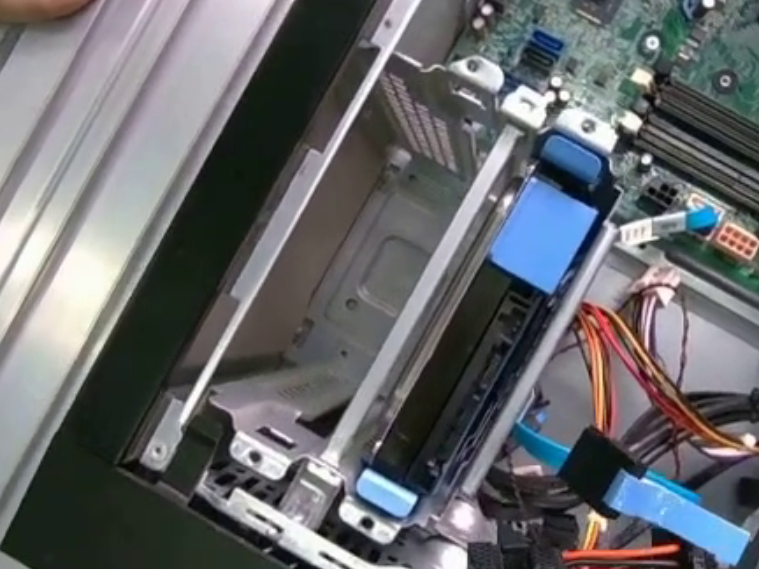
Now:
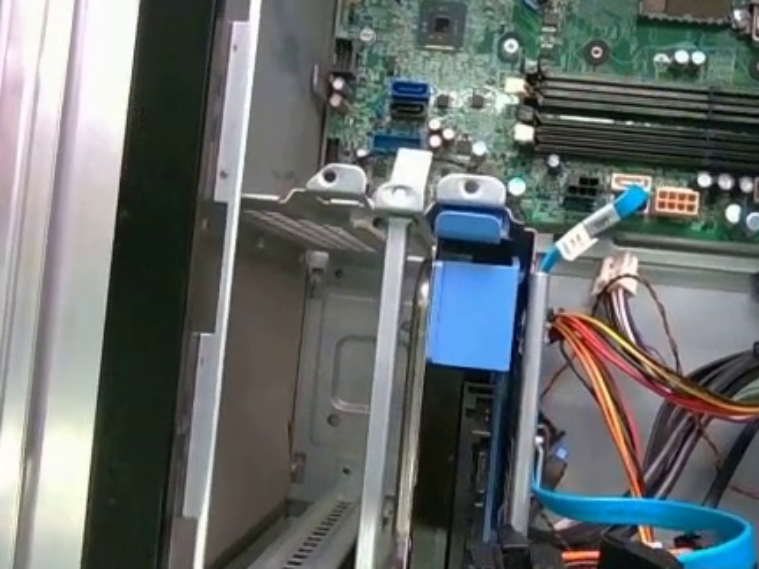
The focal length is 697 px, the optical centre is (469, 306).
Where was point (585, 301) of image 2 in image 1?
[618, 296]
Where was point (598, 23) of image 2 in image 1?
[737, 56]
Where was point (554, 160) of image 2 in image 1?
[646, 159]
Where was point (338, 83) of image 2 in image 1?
[486, 9]
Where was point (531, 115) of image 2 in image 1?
[645, 109]
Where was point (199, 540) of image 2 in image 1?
[232, 324]
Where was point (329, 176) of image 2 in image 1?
[472, 66]
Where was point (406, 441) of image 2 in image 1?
[437, 320]
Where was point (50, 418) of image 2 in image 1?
[104, 196]
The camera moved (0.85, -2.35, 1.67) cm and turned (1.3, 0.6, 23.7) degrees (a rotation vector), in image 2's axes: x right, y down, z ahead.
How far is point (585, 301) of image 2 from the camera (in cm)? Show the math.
Same point in image 1: (618, 296)
Lens distortion: small
Without the rotation = (618, 296) rotated by (-1.3, -0.6, -23.7) degrees = (597, 254)
Parallax in y = 254 − 301 = -47 px
Pixels from centre = 254 − 306 = -52 px
Depth = (focal length × move down − pixels from centre × move ahead) ÷ parallax = (697 × (-2.35) − (-52) × 1.67) ÷ (-47) = (-1637.95 − (-86.84)) ÷ (-47) = -1551.11 ÷ (-47) = 33.0 cm
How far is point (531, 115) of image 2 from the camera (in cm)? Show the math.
Same point in image 1: (645, 109)
Lens distortion: small
Without the rotation = (645, 109) rotated by (-1.3, -0.6, -23.7) degrees = (546, 74)
Parallax in y = 74 − 115 = -41 px
Pixels from centre = 74 − 306 = -232 px
Depth = (focal length × move down − pixels from centre × move ahead) ÷ parallax = (697 × (-2.35) − (-232) × 1.67) ÷ (-41) = (-1637.95 − (-387.44)) ÷ (-41) = -1250.51 ÷ (-41) = 30.5 cm
